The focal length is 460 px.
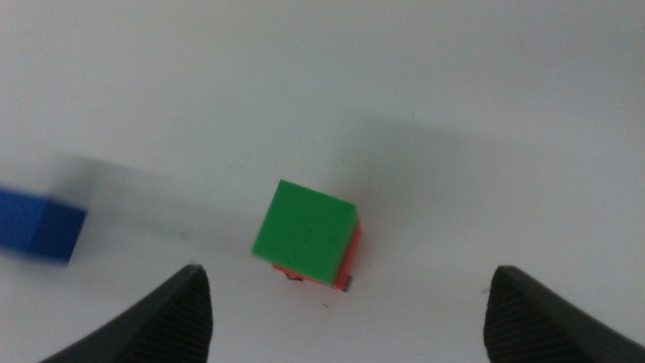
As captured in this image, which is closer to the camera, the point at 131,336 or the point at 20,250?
the point at 131,336

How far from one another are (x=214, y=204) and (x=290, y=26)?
0.587 feet

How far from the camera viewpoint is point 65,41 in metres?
0.448

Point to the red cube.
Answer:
(351, 256)

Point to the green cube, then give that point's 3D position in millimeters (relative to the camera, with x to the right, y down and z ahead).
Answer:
(305, 231), at (-10, 30, 272)

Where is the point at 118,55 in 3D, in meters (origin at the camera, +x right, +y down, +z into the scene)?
(-0.195, -0.119, 0.438)

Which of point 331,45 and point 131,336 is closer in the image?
point 131,336

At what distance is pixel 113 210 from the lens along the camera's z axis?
403 millimetres

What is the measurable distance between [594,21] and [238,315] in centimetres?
39.3

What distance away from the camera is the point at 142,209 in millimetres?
400

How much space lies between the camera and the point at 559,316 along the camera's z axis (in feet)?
0.293

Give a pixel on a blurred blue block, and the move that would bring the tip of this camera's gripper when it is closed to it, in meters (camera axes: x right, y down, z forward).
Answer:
(37, 226), offset (-0.226, 0.004, 0.235)

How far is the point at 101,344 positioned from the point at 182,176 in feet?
1.106

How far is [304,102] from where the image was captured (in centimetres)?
40.8

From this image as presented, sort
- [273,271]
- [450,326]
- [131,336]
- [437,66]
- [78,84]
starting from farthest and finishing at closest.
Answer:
[78,84]
[437,66]
[273,271]
[450,326]
[131,336]

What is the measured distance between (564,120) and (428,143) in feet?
0.370

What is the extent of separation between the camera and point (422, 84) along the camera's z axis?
0.401 meters

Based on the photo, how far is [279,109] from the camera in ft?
1.339

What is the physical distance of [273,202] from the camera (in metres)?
0.280

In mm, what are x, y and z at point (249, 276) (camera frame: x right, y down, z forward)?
(-60, 79, 374)
